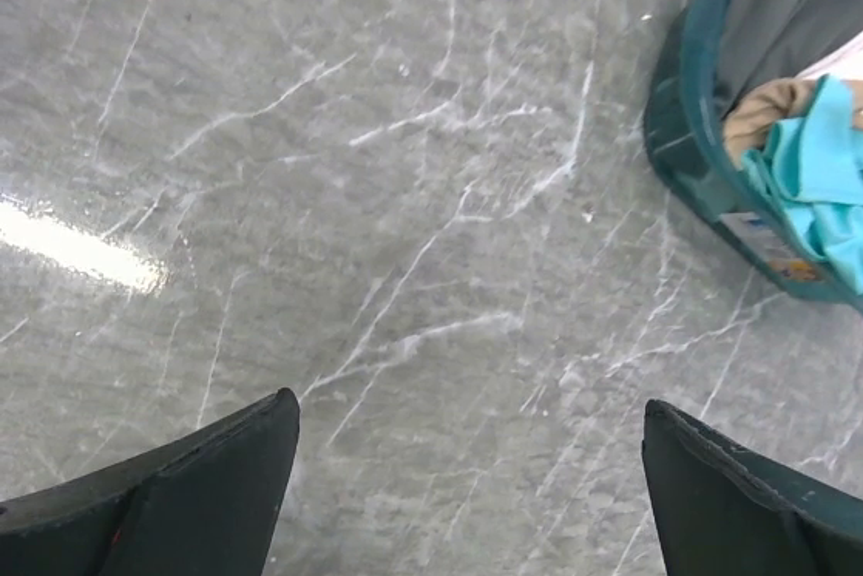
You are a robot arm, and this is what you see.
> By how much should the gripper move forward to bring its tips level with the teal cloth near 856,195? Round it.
That'd be 11 in.
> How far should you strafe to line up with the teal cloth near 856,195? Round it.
11 in to the right.
